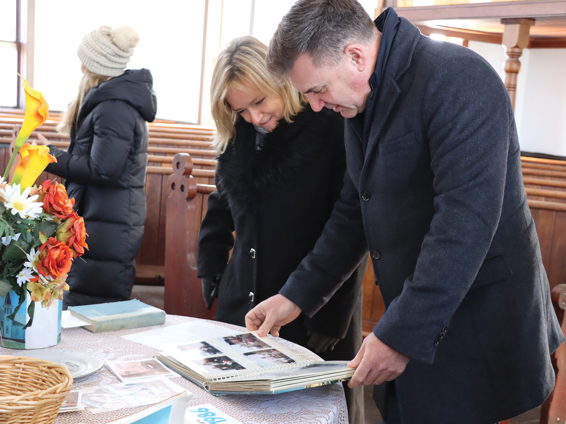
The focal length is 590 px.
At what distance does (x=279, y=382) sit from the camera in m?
1.06

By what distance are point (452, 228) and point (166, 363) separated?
2.16ft

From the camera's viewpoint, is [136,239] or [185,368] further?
[136,239]

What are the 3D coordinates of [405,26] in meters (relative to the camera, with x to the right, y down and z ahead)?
(0.26, -0.40, 1.28)

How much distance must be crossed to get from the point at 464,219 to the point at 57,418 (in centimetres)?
81

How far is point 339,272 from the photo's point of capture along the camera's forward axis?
62.9 inches

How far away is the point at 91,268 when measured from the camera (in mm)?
2813

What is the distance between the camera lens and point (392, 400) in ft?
4.87

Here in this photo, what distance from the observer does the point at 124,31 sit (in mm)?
2838

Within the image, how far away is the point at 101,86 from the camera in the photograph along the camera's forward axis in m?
2.72

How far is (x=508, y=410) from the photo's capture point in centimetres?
128

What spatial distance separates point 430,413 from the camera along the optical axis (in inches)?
52.4

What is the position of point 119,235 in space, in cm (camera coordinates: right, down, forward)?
(-78, 11, 285)

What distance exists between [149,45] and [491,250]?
8558 mm

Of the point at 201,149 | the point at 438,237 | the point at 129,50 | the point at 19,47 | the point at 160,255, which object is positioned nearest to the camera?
the point at 438,237

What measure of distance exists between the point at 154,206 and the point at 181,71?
19.1ft

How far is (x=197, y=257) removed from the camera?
2.12 m

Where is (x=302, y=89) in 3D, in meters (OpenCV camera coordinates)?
(0.04, -0.27, 1.31)

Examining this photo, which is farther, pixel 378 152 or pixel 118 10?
pixel 118 10

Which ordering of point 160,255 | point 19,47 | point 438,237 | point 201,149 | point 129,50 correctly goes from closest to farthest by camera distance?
point 438,237, point 129,50, point 160,255, point 201,149, point 19,47

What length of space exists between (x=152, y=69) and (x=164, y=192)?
217 inches

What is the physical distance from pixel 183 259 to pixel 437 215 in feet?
5.95

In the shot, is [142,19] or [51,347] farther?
[142,19]
